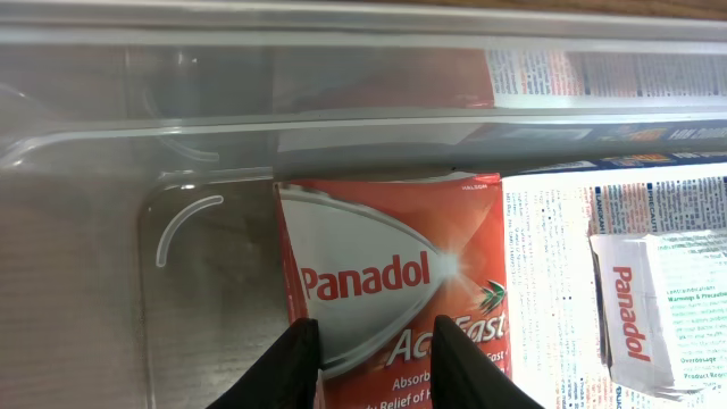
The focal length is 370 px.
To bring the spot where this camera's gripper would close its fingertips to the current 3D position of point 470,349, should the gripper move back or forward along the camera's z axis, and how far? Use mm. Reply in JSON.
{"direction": "back", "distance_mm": 22}

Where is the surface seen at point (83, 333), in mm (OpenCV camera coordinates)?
(-92, 41, 118)

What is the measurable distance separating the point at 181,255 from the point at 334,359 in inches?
2.66

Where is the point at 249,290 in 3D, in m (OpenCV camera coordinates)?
(-0.041, 0.030, 0.131)

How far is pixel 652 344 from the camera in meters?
0.112

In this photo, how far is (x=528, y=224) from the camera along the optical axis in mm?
123

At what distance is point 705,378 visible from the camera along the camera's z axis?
0.352 feet

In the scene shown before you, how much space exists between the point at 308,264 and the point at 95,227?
0.078 meters

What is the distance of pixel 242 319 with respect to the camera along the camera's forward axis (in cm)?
13.0

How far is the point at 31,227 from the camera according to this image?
0.115 metres

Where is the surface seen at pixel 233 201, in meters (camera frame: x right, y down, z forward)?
(-0.046, -0.001, 0.129)

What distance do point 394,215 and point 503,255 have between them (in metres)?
0.038

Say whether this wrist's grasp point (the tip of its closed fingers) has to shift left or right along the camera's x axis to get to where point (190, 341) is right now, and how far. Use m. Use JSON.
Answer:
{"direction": "left", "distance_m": 0.059}

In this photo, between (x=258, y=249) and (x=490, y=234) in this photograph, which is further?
(x=258, y=249)

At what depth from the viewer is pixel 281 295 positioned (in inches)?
5.25

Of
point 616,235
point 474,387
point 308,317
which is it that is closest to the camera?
point 474,387

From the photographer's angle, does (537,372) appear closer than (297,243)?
No

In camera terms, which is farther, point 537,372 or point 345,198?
point 537,372

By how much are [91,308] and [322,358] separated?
0.273 ft

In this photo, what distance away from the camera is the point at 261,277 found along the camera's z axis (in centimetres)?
13.1

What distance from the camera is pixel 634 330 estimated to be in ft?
0.384

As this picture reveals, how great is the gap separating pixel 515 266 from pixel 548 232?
1.7 centimetres

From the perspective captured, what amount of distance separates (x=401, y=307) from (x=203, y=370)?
0.078 metres

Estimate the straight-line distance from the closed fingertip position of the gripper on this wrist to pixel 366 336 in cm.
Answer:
0.1

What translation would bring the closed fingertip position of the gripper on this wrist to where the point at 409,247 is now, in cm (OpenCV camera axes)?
(1.3, -2.2, 0.6)

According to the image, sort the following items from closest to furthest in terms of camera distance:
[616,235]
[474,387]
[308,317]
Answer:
[474,387] < [308,317] < [616,235]

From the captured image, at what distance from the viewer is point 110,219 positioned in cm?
12.0
